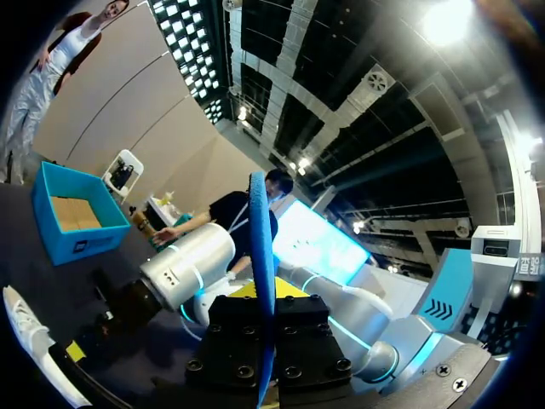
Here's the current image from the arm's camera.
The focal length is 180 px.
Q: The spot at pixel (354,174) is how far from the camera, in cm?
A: 620.9
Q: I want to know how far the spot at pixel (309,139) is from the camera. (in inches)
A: 252.4
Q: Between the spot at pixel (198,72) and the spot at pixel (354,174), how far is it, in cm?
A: 702.1
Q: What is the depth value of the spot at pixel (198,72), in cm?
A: 479.9
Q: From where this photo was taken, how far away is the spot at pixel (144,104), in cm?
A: 147.5
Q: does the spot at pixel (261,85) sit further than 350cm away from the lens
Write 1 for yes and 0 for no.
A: 1
